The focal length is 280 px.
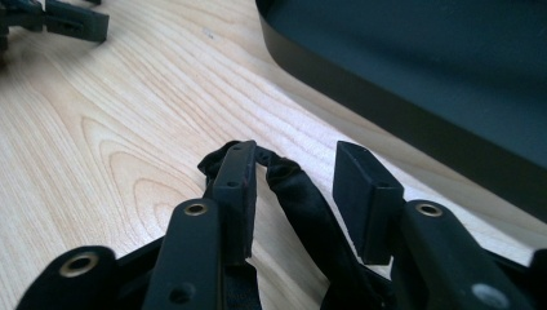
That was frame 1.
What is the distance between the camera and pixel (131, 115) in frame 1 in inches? 7.2
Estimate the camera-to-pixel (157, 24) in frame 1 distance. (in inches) 9.3
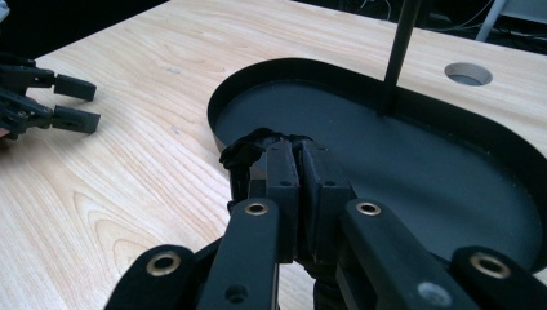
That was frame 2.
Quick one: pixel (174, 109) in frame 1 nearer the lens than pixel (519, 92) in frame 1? no
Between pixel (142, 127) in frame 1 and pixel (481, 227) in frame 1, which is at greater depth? pixel (142, 127) in frame 1
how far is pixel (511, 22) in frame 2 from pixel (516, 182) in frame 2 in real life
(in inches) 72.8
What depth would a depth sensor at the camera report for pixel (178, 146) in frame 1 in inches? 6.5
